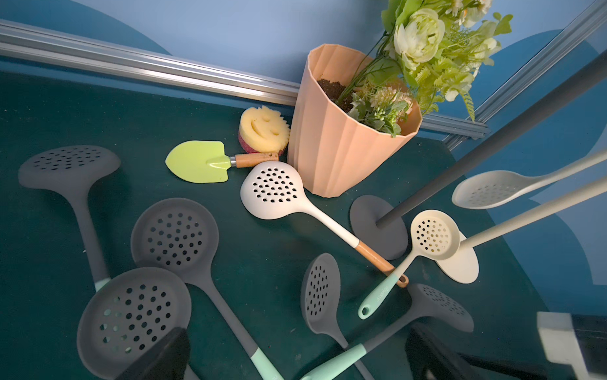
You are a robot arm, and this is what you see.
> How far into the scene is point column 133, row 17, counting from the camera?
Approximately 32.9 centimetres
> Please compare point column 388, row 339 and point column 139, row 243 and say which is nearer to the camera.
Point column 139, row 243
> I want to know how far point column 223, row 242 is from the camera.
Approximately 32.2 centimetres
